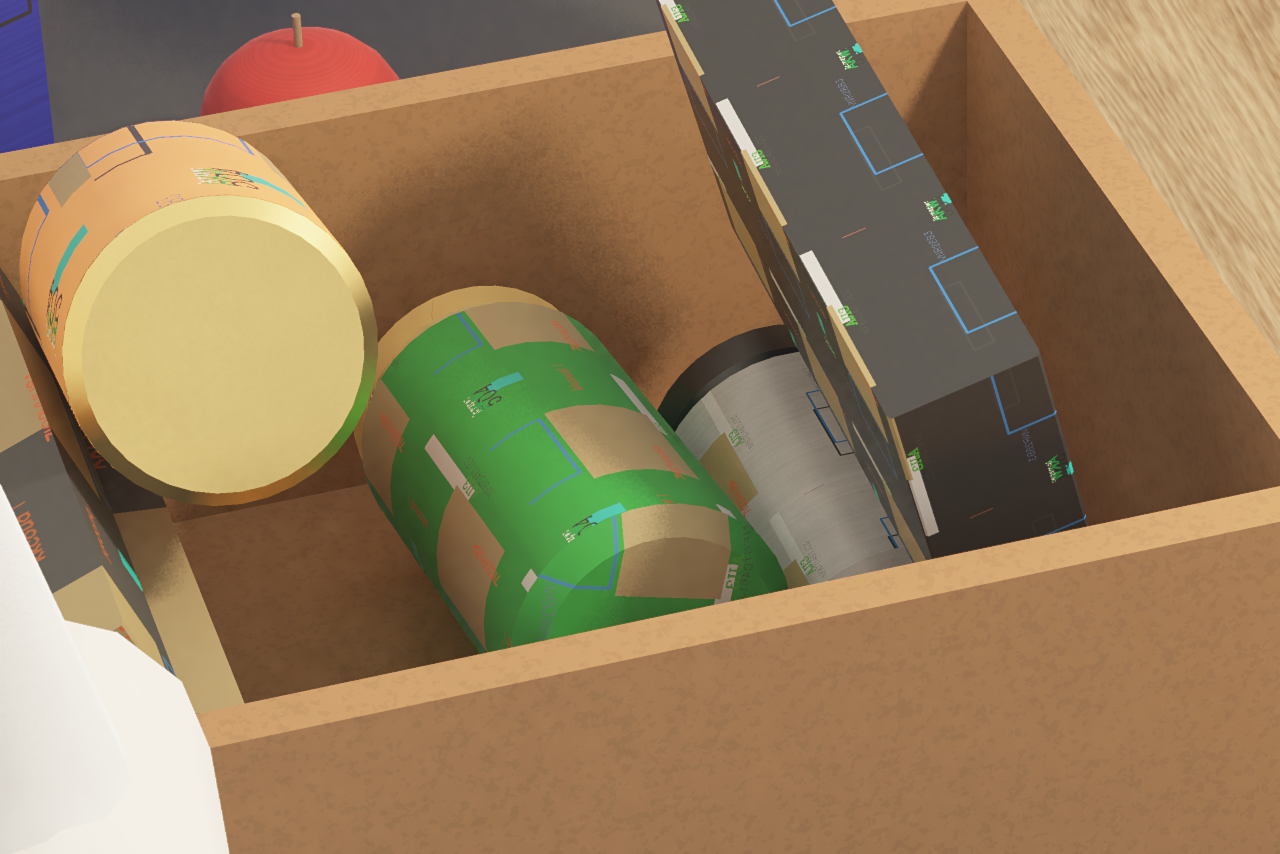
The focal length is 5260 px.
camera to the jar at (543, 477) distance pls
1.27 metres
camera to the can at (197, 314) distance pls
1.22 metres
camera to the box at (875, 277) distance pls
1.23 metres
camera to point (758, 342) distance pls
1.36 metres
